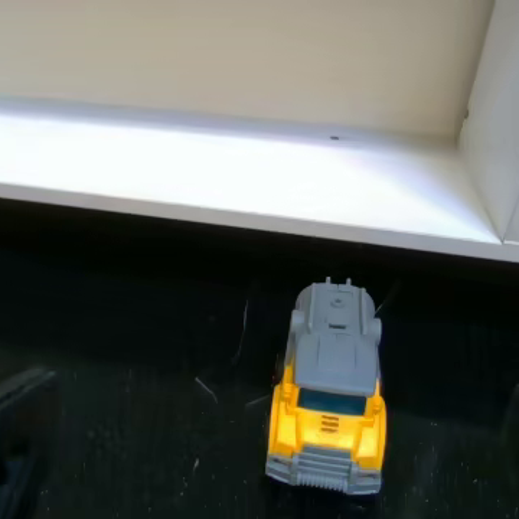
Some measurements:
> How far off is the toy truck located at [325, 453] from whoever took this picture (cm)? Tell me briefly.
The toy truck located at [325, 453] sits 21.5 cm from the camera.
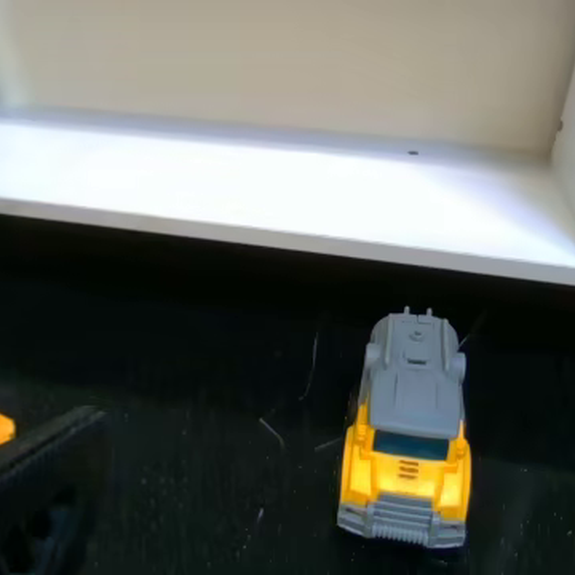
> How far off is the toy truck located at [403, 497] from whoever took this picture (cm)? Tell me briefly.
The toy truck located at [403, 497] sits 21.4 cm from the camera.
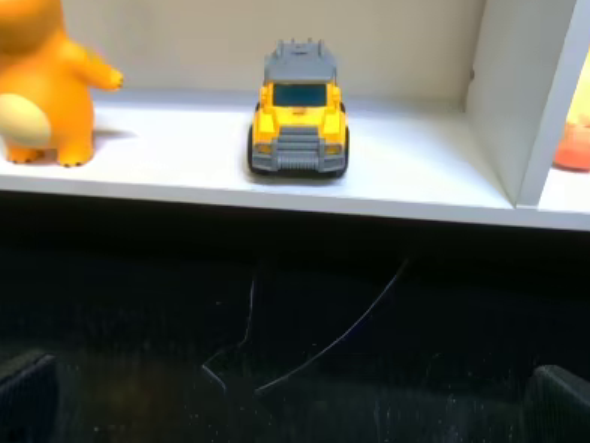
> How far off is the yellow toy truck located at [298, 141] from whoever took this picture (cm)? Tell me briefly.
The yellow toy truck located at [298, 141] sits 27.9 cm from the camera.
